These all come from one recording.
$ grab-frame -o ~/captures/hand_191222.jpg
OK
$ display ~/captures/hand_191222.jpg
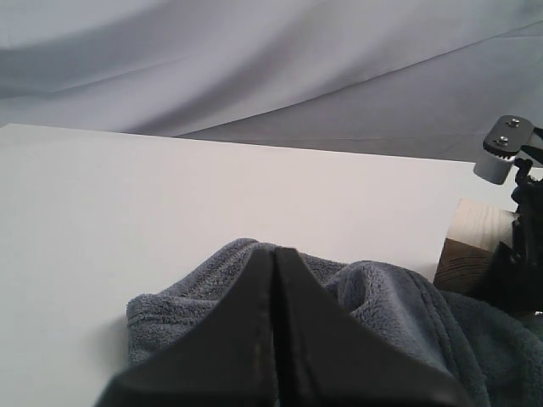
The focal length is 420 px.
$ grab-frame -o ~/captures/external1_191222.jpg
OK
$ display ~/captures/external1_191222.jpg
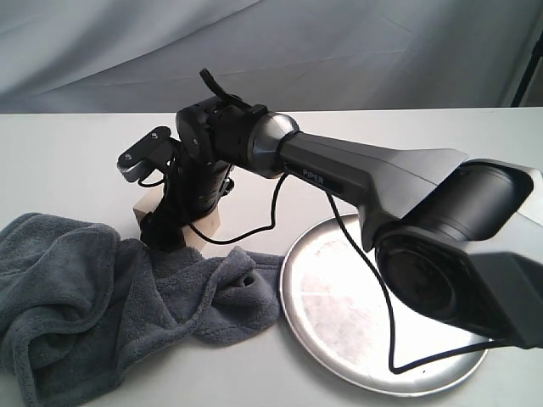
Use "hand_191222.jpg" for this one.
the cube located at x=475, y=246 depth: 32.4 centimeters.
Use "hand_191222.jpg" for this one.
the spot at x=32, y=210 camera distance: 47.5 centimeters.
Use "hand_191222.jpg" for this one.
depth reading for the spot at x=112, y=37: 87.3 centimeters.
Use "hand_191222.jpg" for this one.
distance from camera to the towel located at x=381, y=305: 27.8 centimeters.
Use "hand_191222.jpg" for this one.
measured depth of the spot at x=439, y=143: 109.7 centimeters.
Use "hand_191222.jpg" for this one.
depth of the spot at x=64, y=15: 83.1 centimeters.
